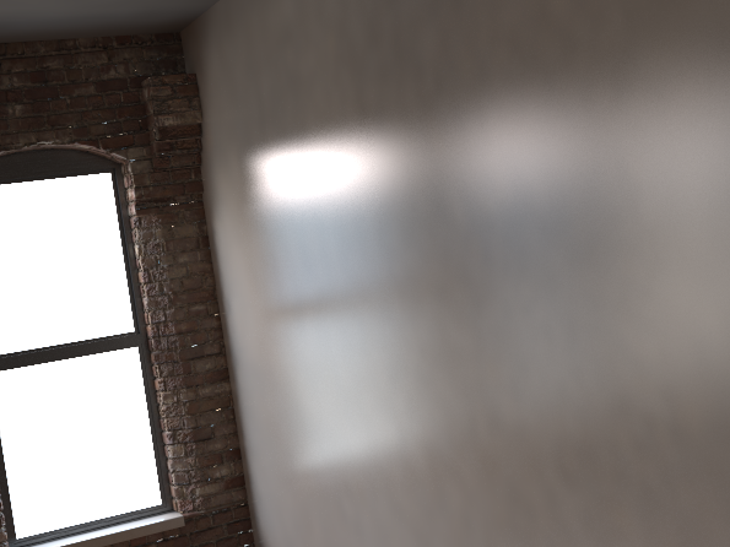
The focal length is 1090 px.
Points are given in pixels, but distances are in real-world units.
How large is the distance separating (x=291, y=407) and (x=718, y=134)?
3.21 metres

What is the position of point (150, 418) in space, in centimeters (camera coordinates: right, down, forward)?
(-123, 83, 619)

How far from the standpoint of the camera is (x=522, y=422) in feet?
11.7

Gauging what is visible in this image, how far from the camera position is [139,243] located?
6093mm

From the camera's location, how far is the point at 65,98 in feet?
19.1

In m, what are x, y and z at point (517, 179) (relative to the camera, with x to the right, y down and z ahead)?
(0.47, -0.29, 3.38)

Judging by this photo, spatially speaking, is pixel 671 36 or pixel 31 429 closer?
pixel 671 36

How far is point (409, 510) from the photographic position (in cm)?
440

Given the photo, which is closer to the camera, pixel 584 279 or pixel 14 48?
pixel 584 279

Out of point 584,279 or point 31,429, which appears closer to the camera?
point 584,279

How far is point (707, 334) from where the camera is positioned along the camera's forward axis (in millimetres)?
2744

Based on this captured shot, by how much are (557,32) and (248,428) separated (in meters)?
3.56

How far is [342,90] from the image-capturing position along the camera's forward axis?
4371mm

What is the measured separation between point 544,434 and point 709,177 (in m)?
1.12

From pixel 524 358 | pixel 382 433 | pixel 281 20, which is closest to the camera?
pixel 524 358

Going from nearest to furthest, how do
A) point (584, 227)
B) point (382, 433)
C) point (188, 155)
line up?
1. point (584, 227)
2. point (382, 433)
3. point (188, 155)

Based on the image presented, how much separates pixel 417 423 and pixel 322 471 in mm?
1104

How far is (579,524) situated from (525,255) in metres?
0.84

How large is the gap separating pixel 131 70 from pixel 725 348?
416 cm

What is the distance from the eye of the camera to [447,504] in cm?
410

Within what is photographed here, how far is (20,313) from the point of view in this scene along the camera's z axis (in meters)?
5.92

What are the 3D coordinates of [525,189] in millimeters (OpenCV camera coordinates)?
(491, -257, 3345)

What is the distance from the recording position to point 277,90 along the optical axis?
196 inches
